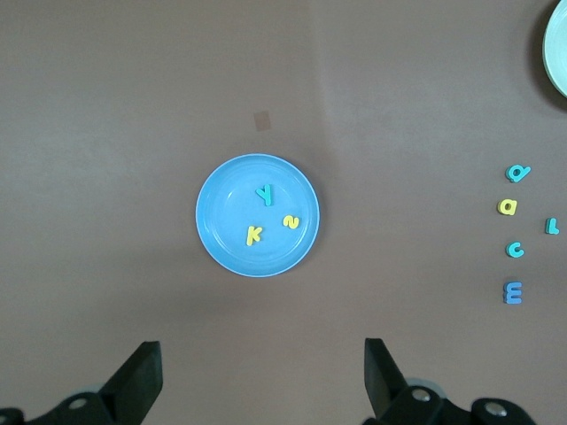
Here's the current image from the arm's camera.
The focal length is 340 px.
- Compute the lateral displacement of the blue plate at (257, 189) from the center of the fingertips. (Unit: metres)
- 0.037 metres to the left
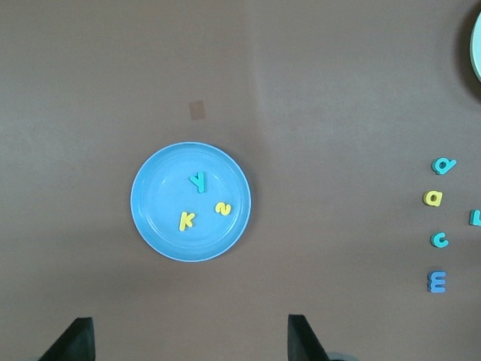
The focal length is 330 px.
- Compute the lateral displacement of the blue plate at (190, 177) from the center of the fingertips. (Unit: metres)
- 0.028 metres to the left
